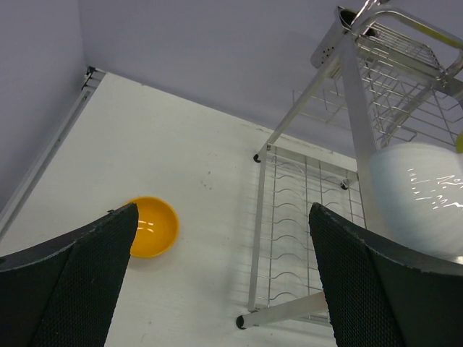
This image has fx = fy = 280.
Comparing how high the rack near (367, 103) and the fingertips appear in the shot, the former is higher.
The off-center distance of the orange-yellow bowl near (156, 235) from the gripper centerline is 13.5 cm to the left.
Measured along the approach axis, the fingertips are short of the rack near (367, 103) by 20.6 cm.
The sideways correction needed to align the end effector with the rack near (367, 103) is 16.6 cm to the right.
